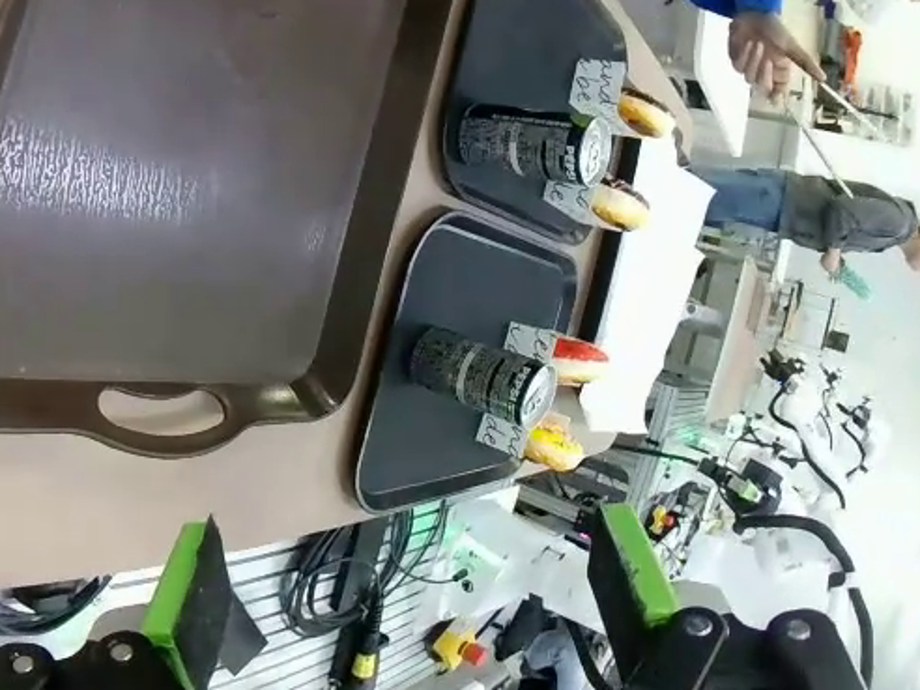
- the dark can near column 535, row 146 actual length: 11.8 centimeters.
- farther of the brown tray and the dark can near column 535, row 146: The dark can.
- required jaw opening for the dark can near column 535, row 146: 4.7 centimeters.
